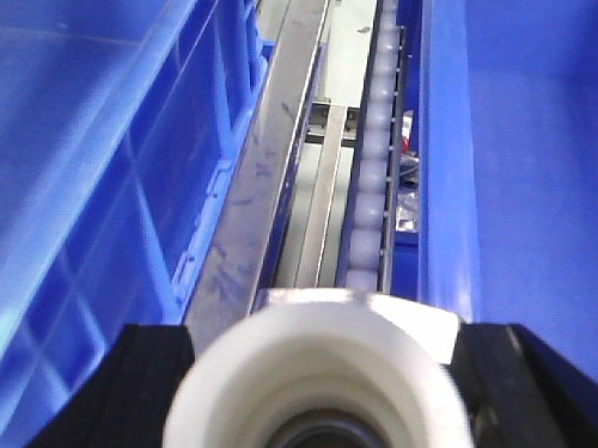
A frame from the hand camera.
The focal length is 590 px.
What is the distance between the camera and the roller track @ (376, 154)? -> 483 millimetres
From this vantage point, how far off is point (316, 338)? -> 92 millimetres
what depth is point (245, 172) at -> 400 millimetres
How long would a straight line from point (316, 338) to the roller track @ (376, 154) be? -> 403 millimetres
How far are point (245, 172) and point (109, 57) from each other? -> 241 millimetres
Which of point (0, 422) and point (109, 57) is the camera farther from? -> Point (109, 57)
closer to camera: point (371, 250) or point (81, 256)? -> Point (81, 256)
